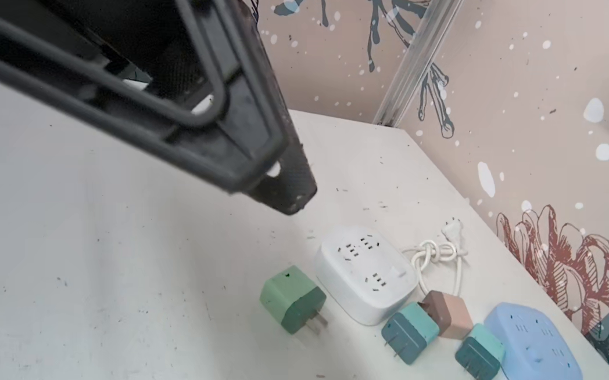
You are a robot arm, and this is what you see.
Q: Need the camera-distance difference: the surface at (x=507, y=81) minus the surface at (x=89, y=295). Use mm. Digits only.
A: 318
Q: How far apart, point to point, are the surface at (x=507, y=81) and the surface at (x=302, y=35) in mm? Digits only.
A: 372
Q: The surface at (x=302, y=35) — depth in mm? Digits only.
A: 700
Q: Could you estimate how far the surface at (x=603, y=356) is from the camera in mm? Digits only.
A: 495
